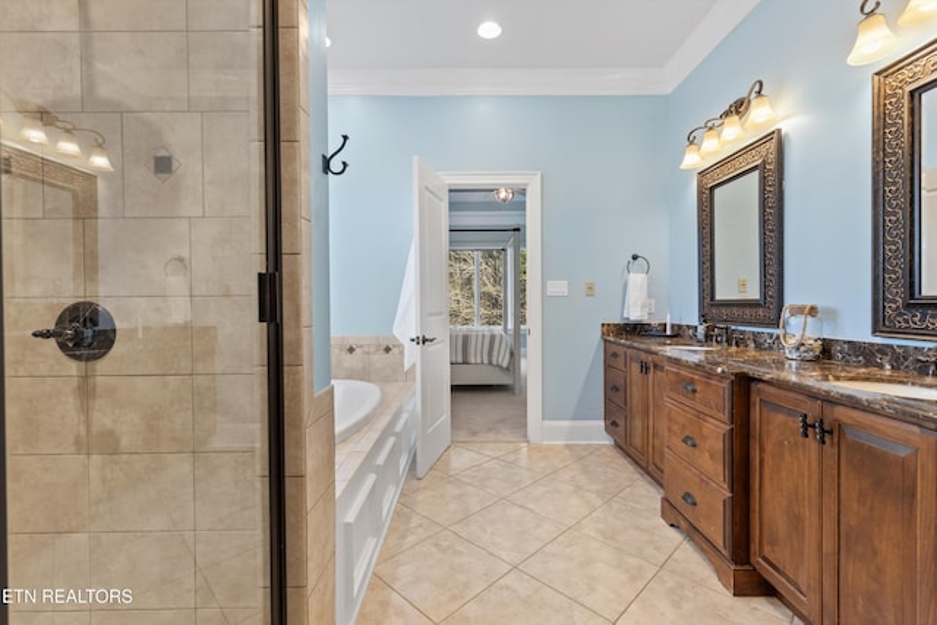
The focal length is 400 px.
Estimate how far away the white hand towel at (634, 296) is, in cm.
301.1
